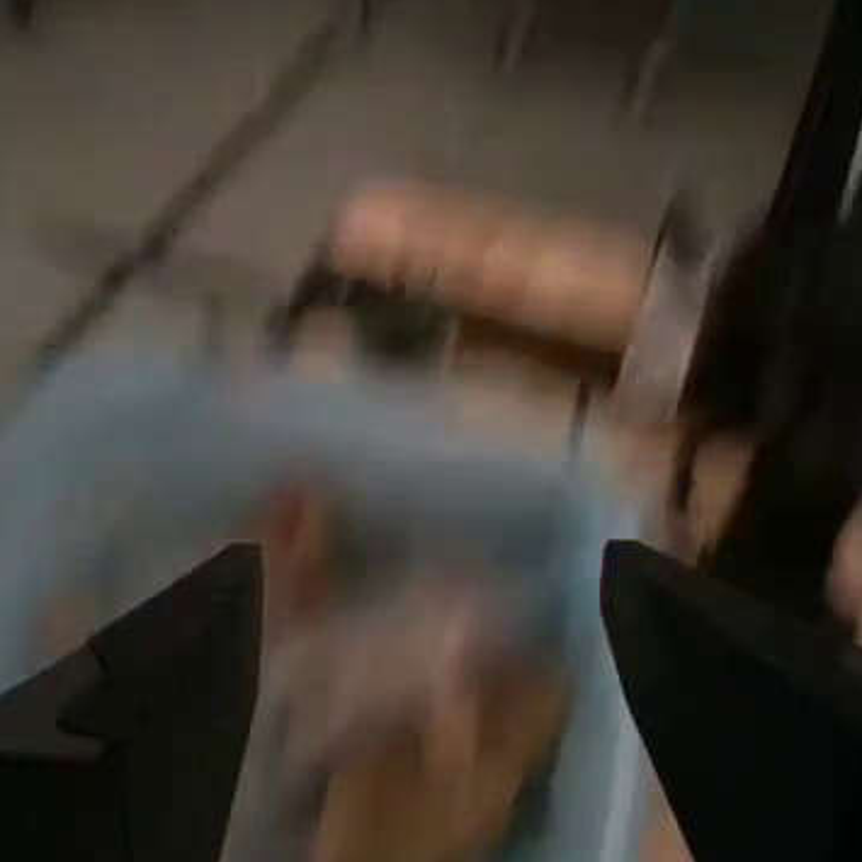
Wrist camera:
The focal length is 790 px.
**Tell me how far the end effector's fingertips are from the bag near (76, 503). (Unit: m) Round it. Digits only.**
0.24

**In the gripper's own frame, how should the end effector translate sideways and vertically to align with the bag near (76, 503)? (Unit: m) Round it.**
0.13 to the left; 0.08 down

